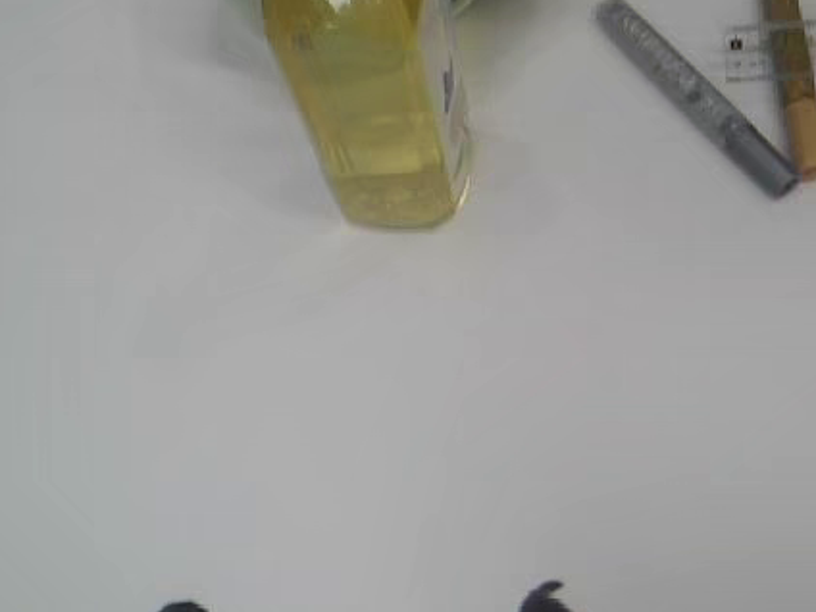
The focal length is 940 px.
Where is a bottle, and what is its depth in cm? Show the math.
Pixel: (380, 104)
Edge pixels: (303, 115), (462, 89)
Apparent size = √((462 - 303)² + (115 - 89)²) = 161 px
Real size ≈ 6.7 cm
Depth = focal length · real size / apparent size = 940 · 6.7 / 161 = 39.1 cm
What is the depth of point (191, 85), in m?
0.501
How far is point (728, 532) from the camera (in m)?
0.366
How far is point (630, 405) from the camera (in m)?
0.391
